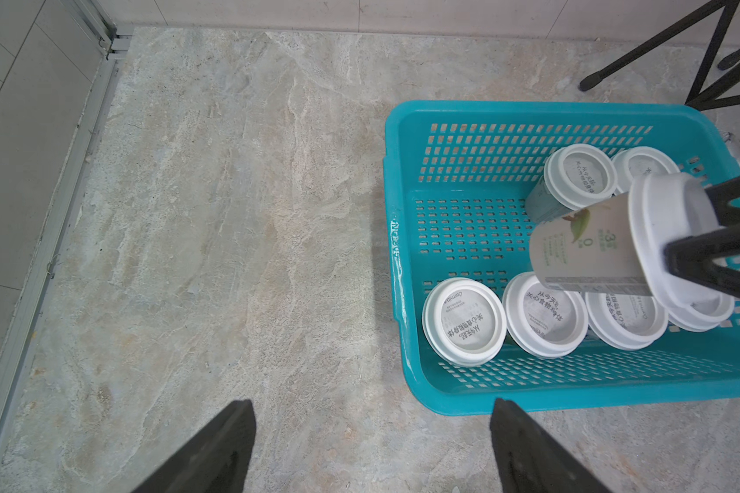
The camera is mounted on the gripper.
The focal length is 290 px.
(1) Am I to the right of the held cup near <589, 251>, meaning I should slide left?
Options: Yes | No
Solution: No
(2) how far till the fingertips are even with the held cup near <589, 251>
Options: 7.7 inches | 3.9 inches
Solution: 3.9 inches
